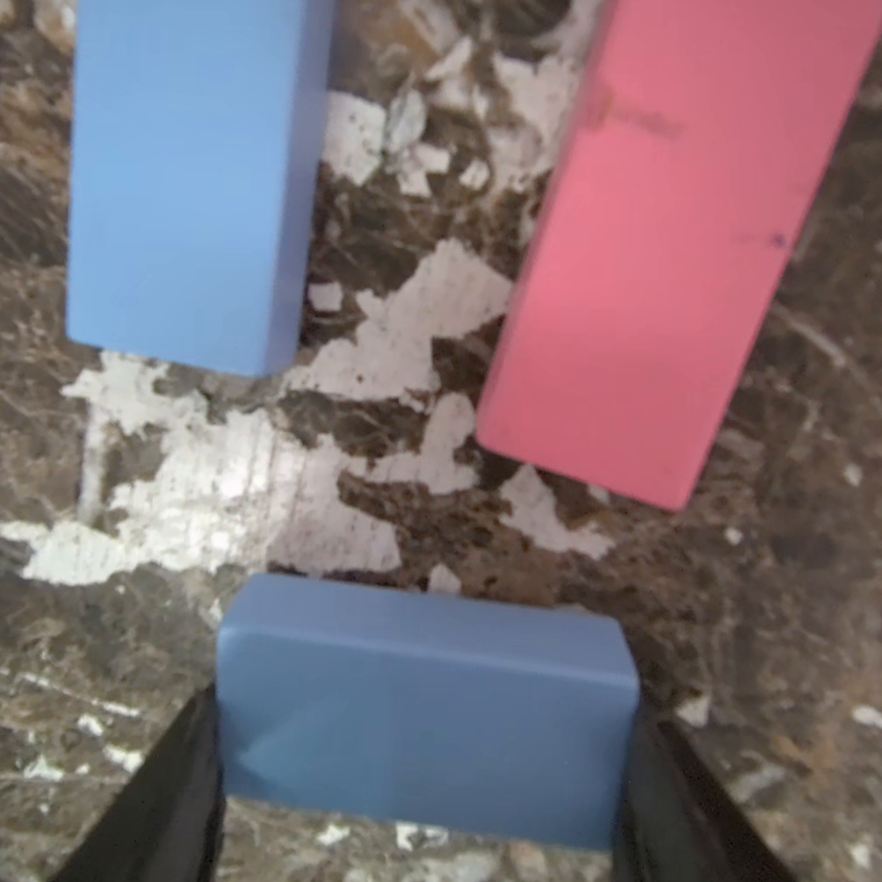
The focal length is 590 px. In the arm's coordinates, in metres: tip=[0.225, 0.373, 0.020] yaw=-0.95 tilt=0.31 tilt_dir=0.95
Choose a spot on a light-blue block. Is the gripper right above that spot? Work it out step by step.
Light-blue block: at (422, 708)
Where the gripper would land: (417, 723)
Gap right in the picture ≈ 0.001 m
Gap up in the picture ≈ 0.009 m
Picture right, in the arm's axes = (cos(yaw), sin(yaw)) = (cos(-0.95), sin(-0.95)) = (0.582, -0.813)
Picture up, in the arm's axes = (-sin(yaw), cos(yaw)) = (0.813, 0.582)
Move = gap right × picture right + gap up × picture up = 0.001 × (0.582, -0.813) + 0.009 × (0.813, 0.582) = (0.008, 0.004) m
Target = tip + move = (0.225, 0.373) + (0.008, 0.004) = (0.233, 0.377) m
Length of the move = √(0.008² + 0.004²) = 0.009 m
Lined up (within 0.02 m)? 0.009 < 0.02, so yes
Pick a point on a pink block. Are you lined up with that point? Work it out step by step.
Pink block: at (739, 39)
Where the gripper would land: (417, 723)
Gap right in the picture ≈ 0.037 m
Gap up in the picture ≈ 0.091 m
Picture right, in the arm's axes = (cos(yaw), sin(yaw)) = (cos(-0.95), sin(-0.95)) = (0.582, -0.813)
Picture up, in the arm's axes = (-sin(yaw), cos(yaw)) = (0.813, 0.582)
Move = gap right × picture right + gap up × picture up = 0.037 × (0.582, -0.813) + 0.091 × (0.813, 0.582) = (0.096, 0.023) m
Target = tip + move = (0.225, 0.373) + (0.096, 0.023) = (0.321, 0.396) m
Length of the move = √(0.096² + 0.023²) = 0.099 m
Lined up (within 0.02 m)? 0.099 ≥ 0.02, so no
